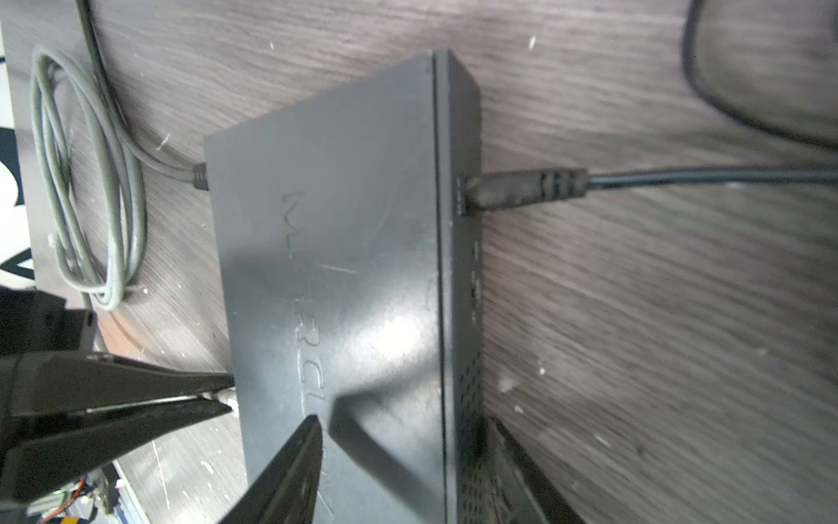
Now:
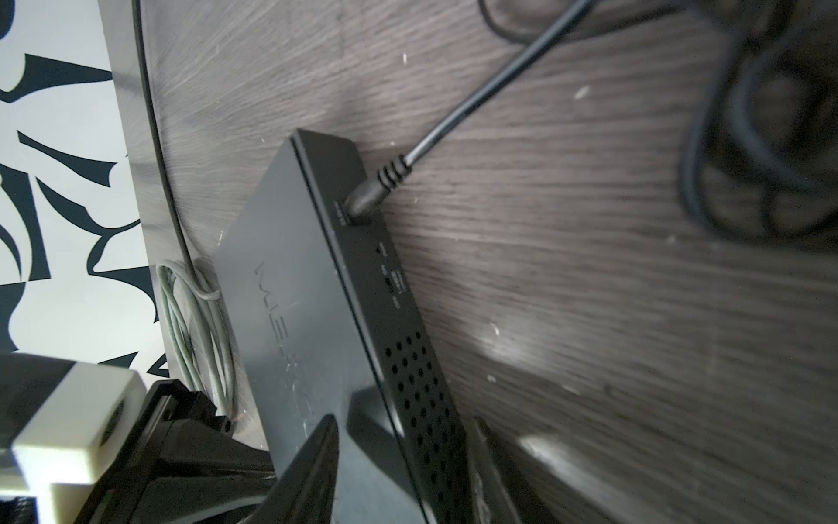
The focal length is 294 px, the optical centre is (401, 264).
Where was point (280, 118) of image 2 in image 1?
[309, 28]
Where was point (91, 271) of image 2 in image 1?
out of view
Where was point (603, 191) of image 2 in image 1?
[715, 286]
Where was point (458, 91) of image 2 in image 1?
[591, 116]
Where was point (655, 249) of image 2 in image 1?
[742, 354]
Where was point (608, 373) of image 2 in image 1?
[647, 438]
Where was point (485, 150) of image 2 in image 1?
[600, 194]
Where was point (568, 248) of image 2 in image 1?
[653, 323]
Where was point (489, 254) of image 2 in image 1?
[562, 298]
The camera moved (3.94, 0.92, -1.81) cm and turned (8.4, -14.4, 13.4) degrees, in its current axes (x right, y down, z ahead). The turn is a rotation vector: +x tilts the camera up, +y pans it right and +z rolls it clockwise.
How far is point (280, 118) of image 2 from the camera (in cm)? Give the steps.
In image 1: (309, 28)
Lens distortion: small, but non-square pixels can throw off triangulation
Depth ≈ 14.7 cm
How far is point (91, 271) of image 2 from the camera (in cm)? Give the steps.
In image 1: out of view, so can't triangulate
Depth ≈ 54.1 cm
